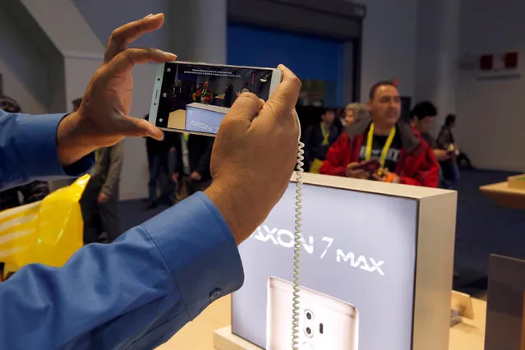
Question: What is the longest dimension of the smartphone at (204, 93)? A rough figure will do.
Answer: 15 cm

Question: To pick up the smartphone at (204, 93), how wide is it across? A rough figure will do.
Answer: 8 cm

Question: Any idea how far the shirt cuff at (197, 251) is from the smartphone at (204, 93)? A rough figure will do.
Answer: 21 cm

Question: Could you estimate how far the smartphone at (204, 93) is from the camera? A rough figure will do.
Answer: 89 cm

